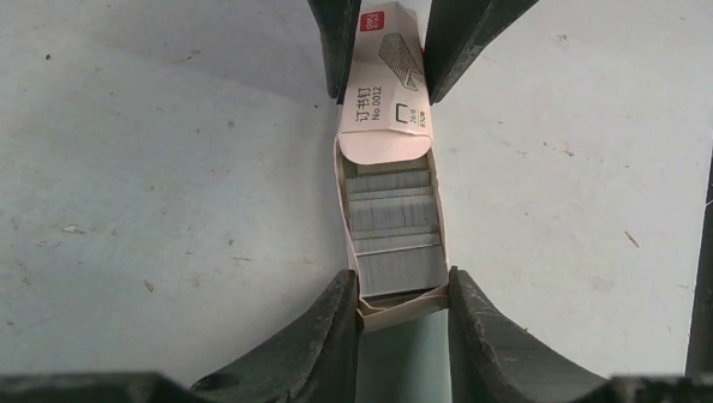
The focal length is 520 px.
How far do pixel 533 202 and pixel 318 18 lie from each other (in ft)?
0.308

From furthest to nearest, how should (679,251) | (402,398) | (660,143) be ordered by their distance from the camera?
(660,143) > (679,251) > (402,398)

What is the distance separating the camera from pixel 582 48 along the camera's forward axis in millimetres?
211

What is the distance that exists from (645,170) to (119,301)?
0.182m

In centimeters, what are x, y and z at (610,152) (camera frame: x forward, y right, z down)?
(18.7, 9.6, -1.9)

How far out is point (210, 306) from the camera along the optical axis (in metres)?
0.150

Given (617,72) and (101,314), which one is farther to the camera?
(617,72)

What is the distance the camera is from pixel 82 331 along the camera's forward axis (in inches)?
5.71

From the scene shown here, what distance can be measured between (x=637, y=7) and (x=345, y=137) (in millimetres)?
165

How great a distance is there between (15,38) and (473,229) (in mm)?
168

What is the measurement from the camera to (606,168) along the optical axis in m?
0.183

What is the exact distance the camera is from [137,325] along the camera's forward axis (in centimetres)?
14.7

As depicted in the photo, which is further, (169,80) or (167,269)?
(169,80)

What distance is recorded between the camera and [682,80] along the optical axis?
0.208m

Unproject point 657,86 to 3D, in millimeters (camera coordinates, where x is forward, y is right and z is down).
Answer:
(204, 126, -48)

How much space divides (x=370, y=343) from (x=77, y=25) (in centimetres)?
15.2

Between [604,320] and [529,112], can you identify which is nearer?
[604,320]

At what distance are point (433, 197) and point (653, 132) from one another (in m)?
0.104

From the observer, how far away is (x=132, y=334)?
0.146 metres

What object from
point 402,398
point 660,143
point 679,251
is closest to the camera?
point 402,398

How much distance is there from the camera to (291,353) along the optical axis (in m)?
0.087

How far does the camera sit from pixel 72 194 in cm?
16.4

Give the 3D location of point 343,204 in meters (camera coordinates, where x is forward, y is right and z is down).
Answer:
(0.156, -0.003, 0.001)
